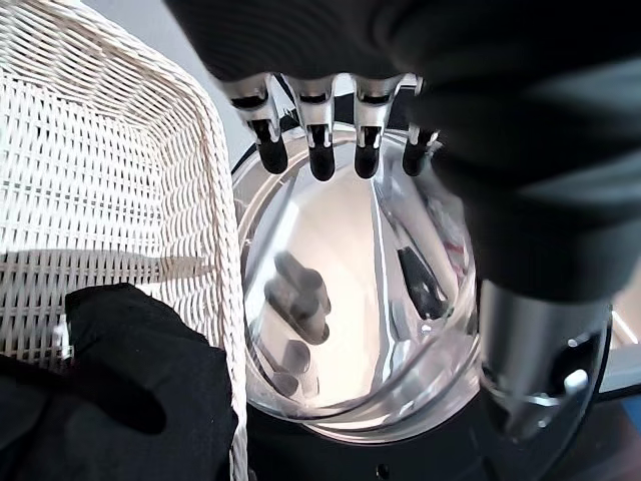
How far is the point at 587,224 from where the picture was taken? approximately 5.2 cm
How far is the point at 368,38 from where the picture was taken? approximately 6.1 cm
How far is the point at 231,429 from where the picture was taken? approximately 20.5 cm
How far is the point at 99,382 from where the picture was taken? approximately 15.6 cm
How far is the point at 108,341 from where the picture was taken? approximately 17.2 cm
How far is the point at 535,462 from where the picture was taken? approximately 22.3 cm
